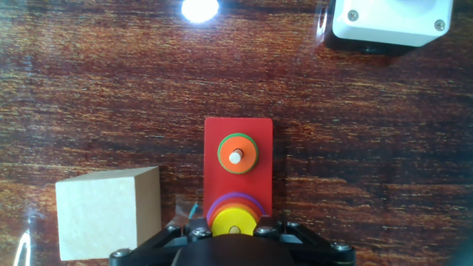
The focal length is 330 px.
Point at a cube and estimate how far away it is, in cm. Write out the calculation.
Pixel: (109, 199)
Opposite edges: (57, 217), (160, 210)
Size in the image = sqrt((160 - 57)^2 + (217 - 210)^2) = 103 px
True size ≈ 8.0 cm
Distance from the camera = focal length * true size / size in the image = 330 * 8.0 / 103 = 25.6 cm
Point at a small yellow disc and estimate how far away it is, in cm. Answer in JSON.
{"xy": [233, 216], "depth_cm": 26.0}
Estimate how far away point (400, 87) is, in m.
0.293
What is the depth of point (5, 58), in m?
0.308
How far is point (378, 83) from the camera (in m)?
0.293
